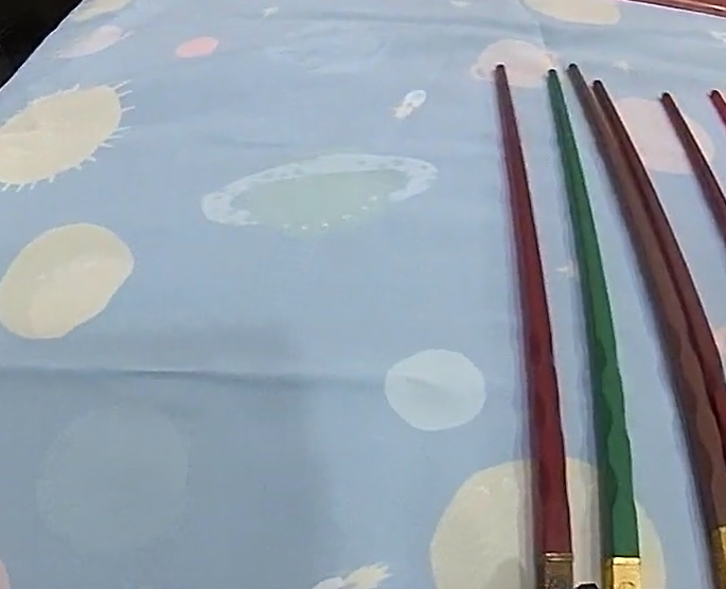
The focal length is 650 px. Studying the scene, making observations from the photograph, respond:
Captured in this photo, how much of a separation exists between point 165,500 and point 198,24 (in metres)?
0.247

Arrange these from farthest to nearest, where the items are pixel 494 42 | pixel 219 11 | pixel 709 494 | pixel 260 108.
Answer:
pixel 219 11 → pixel 494 42 → pixel 260 108 → pixel 709 494

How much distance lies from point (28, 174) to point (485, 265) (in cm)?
17.7

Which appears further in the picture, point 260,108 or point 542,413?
point 260,108

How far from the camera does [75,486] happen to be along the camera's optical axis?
0.145m

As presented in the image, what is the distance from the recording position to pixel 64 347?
174mm

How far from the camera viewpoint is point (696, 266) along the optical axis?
0.187 meters

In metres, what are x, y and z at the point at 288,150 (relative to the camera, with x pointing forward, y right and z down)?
(0.225, -0.026, -0.051)

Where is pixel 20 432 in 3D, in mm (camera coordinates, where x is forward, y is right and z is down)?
(156, -93, 34)

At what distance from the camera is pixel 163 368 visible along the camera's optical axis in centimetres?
16.7

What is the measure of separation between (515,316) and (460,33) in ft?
0.547

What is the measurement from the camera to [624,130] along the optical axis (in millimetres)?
228

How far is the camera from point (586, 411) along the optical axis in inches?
6.10

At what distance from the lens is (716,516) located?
0.132 m

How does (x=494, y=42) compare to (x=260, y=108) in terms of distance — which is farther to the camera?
(x=494, y=42)

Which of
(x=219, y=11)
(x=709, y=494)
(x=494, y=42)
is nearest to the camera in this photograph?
(x=709, y=494)

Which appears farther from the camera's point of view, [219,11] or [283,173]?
[219,11]

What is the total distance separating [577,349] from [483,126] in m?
0.101

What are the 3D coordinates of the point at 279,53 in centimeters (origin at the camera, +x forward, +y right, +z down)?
(27.5, -3.6, -10.8)

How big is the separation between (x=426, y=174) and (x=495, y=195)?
2.4cm

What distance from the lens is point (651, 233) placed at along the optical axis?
192mm

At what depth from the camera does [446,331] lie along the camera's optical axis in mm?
172

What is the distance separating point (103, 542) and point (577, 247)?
0.155 m
